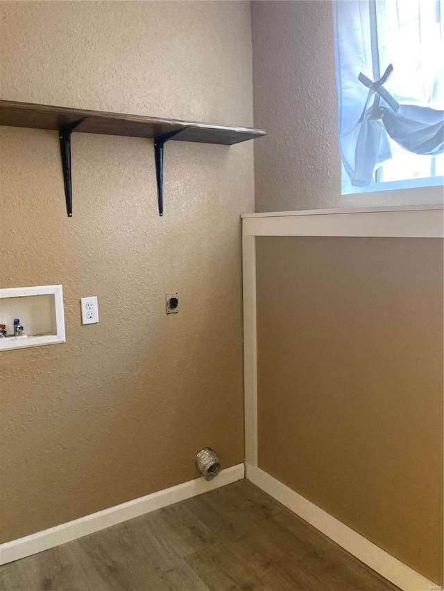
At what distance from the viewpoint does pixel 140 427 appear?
2.21 m

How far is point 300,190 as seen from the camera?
221cm

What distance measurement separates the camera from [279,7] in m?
2.20

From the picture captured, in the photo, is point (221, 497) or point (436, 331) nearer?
point (436, 331)

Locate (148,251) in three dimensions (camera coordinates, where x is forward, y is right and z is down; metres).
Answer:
(2.16, -0.31, -0.18)

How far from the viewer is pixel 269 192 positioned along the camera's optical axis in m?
2.36

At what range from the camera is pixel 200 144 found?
2252 millimetres

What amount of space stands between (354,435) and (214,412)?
2.43 feet

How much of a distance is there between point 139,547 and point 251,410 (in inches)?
31.3

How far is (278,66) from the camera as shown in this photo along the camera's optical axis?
88.2 inches

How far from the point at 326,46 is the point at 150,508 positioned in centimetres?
209

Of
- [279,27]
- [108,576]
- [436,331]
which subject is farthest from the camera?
[279,27]

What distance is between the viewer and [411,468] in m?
1.72

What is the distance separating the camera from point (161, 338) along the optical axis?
2.23m

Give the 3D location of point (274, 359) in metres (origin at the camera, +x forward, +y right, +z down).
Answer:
(2.31, 0.24, 0.29)

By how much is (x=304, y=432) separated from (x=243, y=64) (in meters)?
1.68

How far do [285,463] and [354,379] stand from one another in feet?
2.09

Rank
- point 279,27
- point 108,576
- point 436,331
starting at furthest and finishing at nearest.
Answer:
point 279,27, point 108,576, point 436,331

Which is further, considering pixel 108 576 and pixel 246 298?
pixel 246 298

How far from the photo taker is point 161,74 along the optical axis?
2.12 meters

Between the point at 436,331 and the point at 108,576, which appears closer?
the point at 436,331

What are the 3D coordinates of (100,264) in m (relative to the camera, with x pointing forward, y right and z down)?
(2.04, -0.48, -0.13)

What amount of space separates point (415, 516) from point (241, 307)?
1157mm
